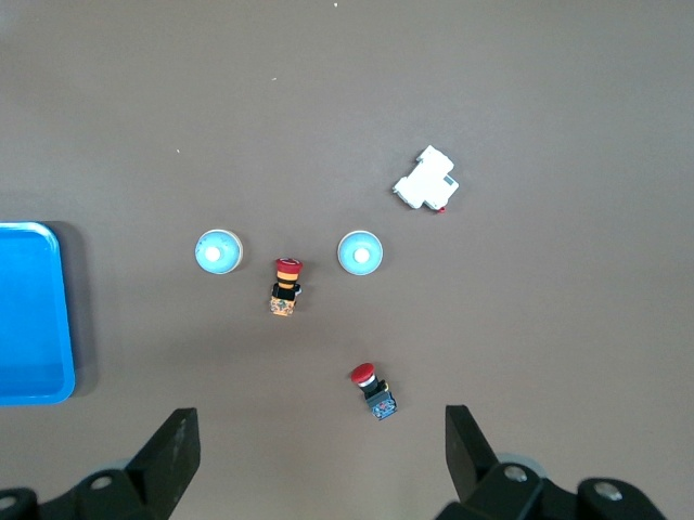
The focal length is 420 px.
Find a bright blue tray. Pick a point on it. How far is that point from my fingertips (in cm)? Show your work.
Where the fingertips would meet: pixel (321, 414), depth: about 16.4 cm
Bright blue tray: pixel (37, 368), depth: about 62.1 cm
Ahead = object depth - fingertip depth = 62.1 - 16.4 = 45.7 cm
Right of the fingertips: about -45.6 cm
Down from the fingertips: about 10.1 cm
Distance = sqrt(ahead^2 + right^2 + down^2) = sqrt(45.7^2 + (-45.6)^2 + 10.1^2) = 65.3 cm
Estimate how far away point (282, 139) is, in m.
0.585
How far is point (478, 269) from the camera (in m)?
0.612
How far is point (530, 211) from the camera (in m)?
0.601
